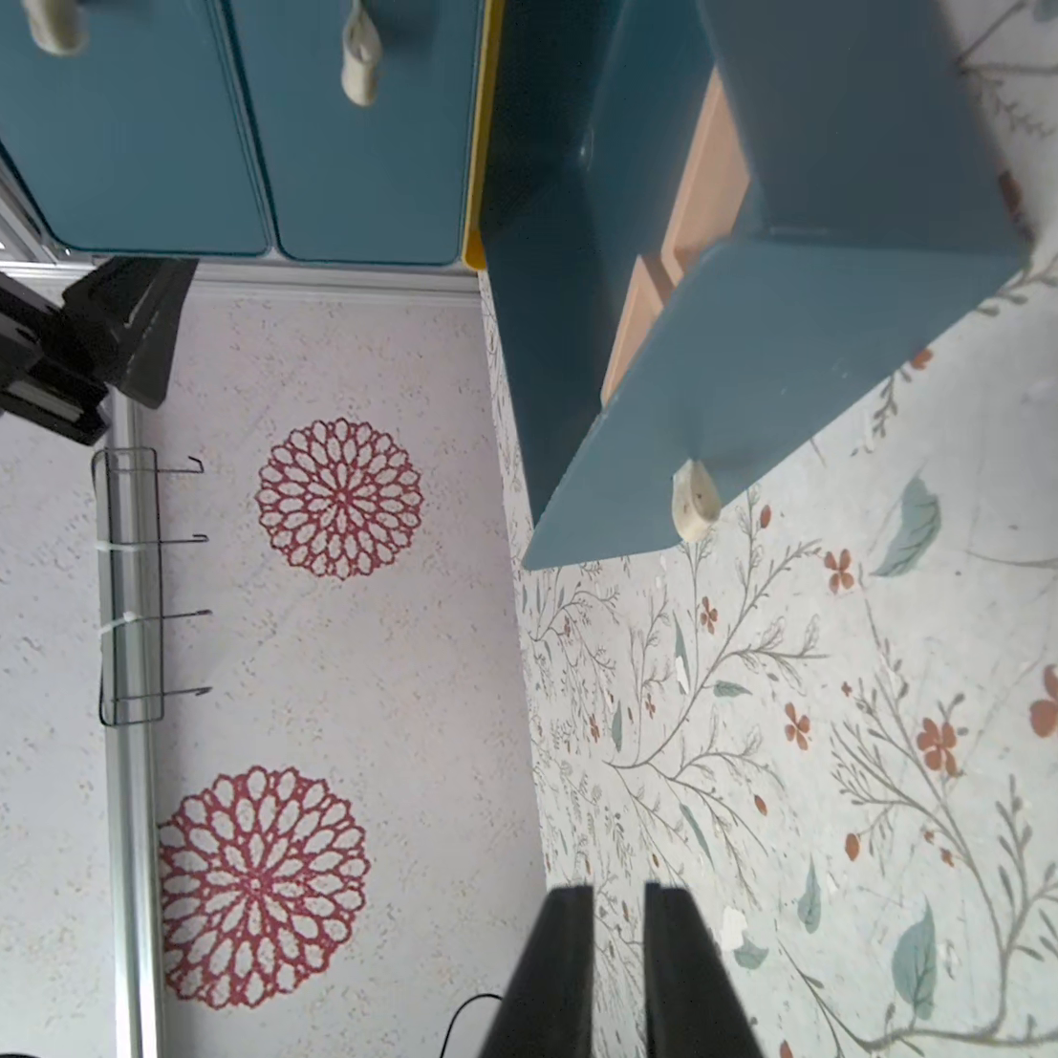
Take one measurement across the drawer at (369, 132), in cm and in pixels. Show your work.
True size ≈ 7.1 cm
Endpoints: (258, 132), (471, 132)
Size in the image = 471 - 258 = 213 px
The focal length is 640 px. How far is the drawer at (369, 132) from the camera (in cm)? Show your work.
Distance = focal length × true size / size in the image = 640 × 7.1 / 213 = 21.3 cm
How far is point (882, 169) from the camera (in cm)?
11.4
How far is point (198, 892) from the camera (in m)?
0.622
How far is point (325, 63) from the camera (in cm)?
20.2
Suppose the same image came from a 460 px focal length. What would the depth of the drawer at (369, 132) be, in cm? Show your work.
Distance = focal length × true size / size in the image = 460 × 7.1 / 213 = 15.3 cm
